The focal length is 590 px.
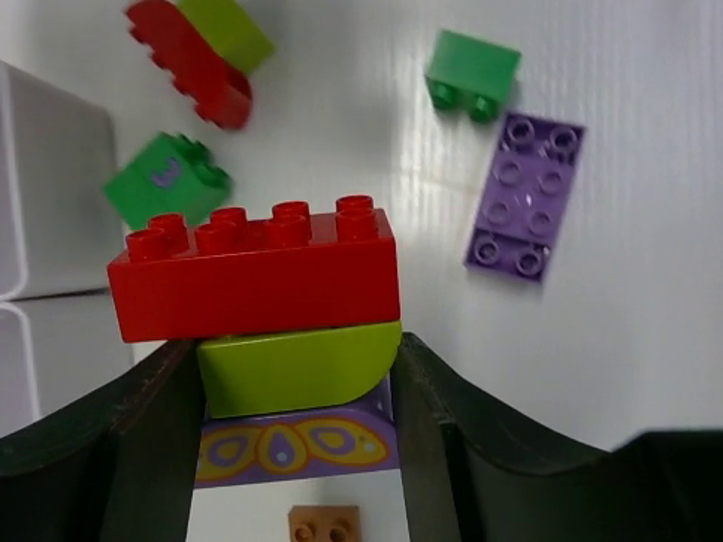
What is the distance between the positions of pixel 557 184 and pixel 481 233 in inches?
1.34

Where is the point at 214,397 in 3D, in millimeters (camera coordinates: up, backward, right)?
(-29, -134, -34)

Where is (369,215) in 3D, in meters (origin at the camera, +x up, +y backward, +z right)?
(0.012, -0.129, 0.002)

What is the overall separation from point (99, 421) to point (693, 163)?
23.6 centimetres

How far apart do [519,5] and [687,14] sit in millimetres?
64

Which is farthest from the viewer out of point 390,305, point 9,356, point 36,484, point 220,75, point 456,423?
point 9,356

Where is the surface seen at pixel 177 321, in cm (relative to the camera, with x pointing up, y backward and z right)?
(-1.1, -12.9, -4.1)

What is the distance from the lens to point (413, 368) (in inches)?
4.67

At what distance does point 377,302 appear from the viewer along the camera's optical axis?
0.424 feet

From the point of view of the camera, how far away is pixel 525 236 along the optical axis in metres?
0.231

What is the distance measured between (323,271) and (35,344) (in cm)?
15.1

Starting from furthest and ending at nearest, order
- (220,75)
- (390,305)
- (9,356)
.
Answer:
(9,356)
(220,75)
(390,305)

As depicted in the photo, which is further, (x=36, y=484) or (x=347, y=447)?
(x=347, y=447)

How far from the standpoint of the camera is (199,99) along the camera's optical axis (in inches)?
9.53

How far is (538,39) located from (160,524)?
9.00 inches

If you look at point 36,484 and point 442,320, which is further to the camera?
point 442,320

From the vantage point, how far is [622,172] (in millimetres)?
241

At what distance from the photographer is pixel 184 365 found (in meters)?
0.123

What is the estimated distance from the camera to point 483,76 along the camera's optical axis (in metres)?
0.221

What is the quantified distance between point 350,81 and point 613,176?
118mm

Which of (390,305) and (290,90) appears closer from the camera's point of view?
(390,305)

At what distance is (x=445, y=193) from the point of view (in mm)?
254

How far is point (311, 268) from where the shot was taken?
12.5cm
